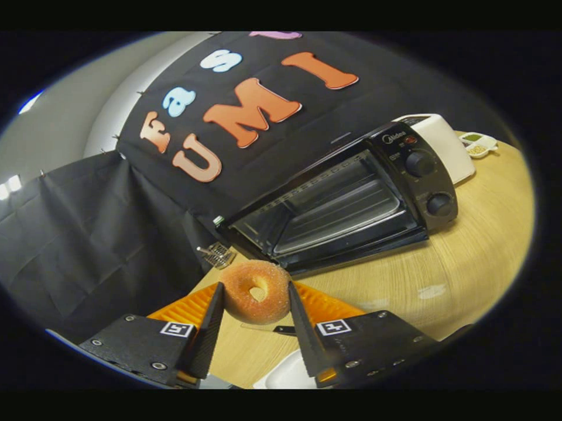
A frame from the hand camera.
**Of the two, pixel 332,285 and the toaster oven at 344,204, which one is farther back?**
the toaster oven at 344,204

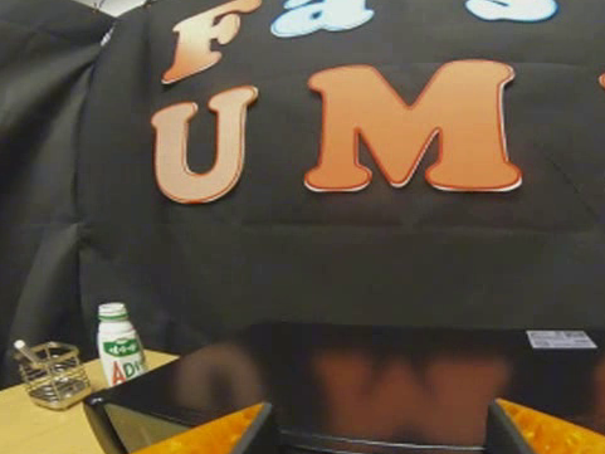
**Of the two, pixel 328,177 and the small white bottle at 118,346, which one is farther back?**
pixel 328,177

